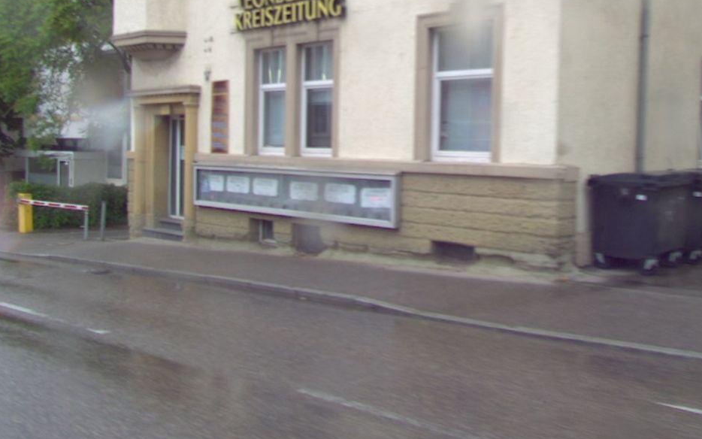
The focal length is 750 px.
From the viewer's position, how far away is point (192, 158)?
50.4 ft

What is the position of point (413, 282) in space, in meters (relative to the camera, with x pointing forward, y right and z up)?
(9.75, 0.82, -0.78)

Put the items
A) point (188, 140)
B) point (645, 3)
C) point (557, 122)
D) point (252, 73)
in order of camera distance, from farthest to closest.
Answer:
point (188, 140) → point (252, 73) → point (645, 3) → point (557, 122)

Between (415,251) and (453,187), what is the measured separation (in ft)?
4.04

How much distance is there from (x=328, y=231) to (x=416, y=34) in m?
3.54

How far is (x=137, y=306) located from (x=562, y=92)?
11.1 meters

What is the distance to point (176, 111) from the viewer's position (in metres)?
16.0

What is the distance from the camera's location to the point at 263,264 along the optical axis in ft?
39.3

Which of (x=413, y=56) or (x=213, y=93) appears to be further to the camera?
(x=213, y=93)

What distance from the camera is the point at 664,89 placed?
11594 millimetres

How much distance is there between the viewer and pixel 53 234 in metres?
21.3

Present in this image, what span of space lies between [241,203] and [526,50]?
6.57 m

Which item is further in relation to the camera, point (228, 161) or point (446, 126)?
point (228, 161)

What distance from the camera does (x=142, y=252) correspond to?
14.4 metres

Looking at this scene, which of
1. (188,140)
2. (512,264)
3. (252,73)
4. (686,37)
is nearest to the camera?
(512,264)

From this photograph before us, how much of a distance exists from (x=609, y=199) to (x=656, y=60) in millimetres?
2907

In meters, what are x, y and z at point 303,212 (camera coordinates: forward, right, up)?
(12.83, -0.79, 0.13)

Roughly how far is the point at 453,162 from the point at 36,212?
16.9m

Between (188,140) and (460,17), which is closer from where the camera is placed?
(460,17)

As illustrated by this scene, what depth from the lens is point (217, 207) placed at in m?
14.9

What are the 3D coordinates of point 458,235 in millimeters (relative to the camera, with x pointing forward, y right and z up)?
(10631, 1529, -220)

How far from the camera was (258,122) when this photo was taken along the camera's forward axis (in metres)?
14.2

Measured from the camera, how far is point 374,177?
38.4 feet
